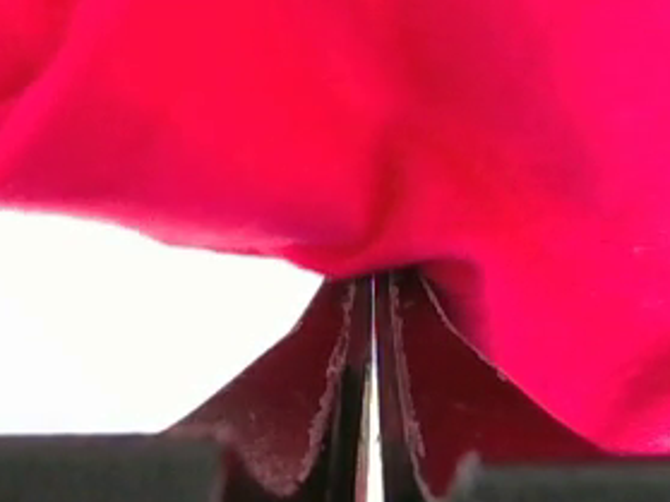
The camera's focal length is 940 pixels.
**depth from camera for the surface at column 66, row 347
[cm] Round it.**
Roughly 17cm.

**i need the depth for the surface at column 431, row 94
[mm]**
140mm.

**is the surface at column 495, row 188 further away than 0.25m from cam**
Nope

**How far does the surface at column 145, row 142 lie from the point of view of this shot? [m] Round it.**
About 0.14m.

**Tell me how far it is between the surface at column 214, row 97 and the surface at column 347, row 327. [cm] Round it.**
roughly 5cm

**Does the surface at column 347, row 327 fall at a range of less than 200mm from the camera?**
Yep

